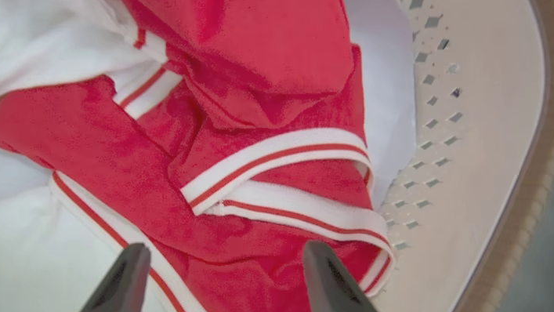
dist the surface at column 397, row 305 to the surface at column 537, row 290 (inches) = 11.1
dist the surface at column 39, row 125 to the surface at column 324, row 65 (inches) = 5.4
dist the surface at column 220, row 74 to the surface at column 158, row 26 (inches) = 1.2
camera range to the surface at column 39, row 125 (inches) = 7.0
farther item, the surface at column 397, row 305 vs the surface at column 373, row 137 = surface at column 373, row 137
